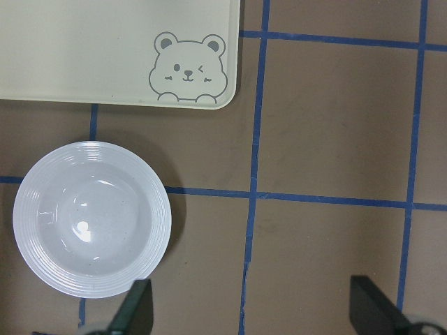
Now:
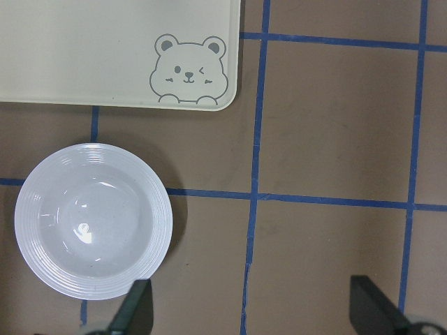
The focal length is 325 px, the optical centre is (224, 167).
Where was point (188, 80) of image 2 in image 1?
[188, 78]
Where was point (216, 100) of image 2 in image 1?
[216, 98]
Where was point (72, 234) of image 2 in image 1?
[71, 233]
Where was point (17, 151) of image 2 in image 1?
[16, 149]
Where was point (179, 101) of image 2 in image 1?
[178, 99]
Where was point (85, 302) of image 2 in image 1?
[83, 300]
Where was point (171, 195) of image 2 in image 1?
[170, 194]
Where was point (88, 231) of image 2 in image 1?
[87, 229]
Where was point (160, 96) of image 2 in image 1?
[159, 94]
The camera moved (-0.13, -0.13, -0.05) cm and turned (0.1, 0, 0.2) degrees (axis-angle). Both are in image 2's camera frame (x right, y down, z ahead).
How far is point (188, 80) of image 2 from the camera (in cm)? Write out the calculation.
Same point in image 1: (188, 78)
Lens distortion: small
Corrected for the turn = (188, 78) rotated by (-0.1, 0, -0.2) degrees = (188, 79)
Shift in y = 79 - 80 = -1 px, too small to triangulate
Estimated depth ~ 48.3 cm
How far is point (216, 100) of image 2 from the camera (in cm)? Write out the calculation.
Same point in image 1: (216, 98)
Lens distortion: small
Corrected for the turn = (216, 98) rotated by (-0.1, 0, -0.2) degrees = (216, 99)
Shift in y = 99 - 100 = -1 px, too small to triangulate
Estimated depth ~ 48.4 cm
